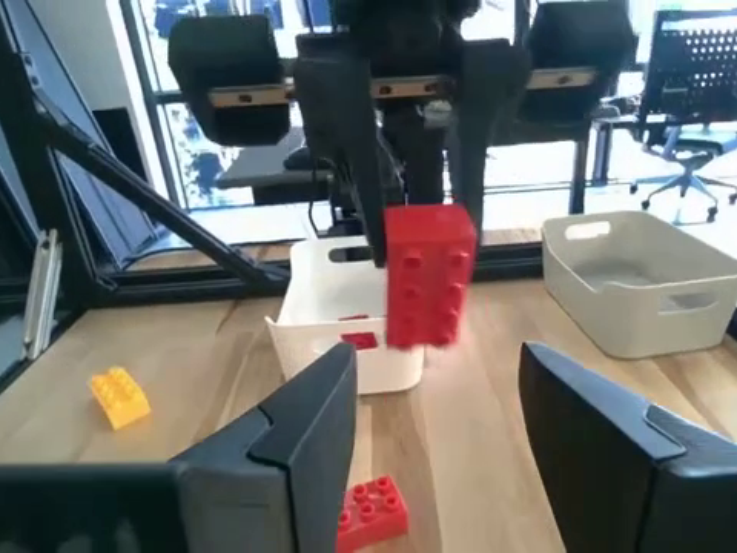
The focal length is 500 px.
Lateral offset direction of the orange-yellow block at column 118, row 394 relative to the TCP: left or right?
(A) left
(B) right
A
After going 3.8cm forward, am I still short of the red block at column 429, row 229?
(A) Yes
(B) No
A
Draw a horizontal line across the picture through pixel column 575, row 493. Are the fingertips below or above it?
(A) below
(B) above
B
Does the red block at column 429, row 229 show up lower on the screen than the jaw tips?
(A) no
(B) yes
A
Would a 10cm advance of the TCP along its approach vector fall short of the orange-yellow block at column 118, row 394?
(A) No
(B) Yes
B
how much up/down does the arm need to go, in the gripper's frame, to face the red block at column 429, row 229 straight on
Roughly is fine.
1cm up.
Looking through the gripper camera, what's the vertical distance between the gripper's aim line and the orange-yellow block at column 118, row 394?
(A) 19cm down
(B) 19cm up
A
